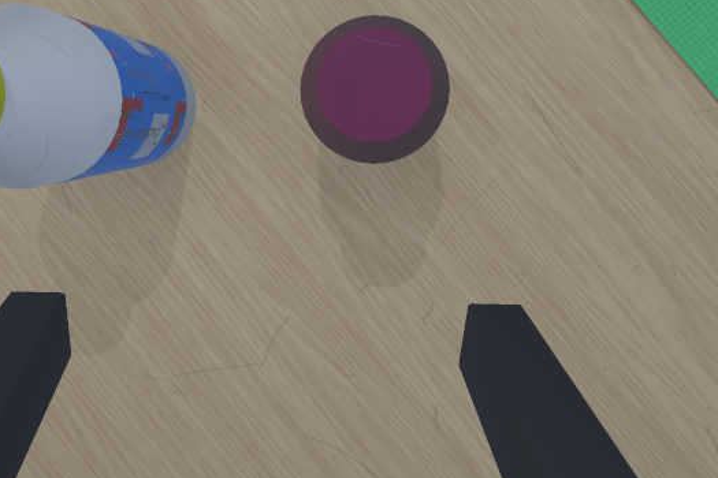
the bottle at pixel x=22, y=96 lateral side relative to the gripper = left
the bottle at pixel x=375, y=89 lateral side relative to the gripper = right
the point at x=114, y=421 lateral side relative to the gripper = left
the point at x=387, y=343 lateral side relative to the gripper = right
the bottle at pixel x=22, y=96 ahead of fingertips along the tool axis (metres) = 0.06
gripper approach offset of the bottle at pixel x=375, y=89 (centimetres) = 7
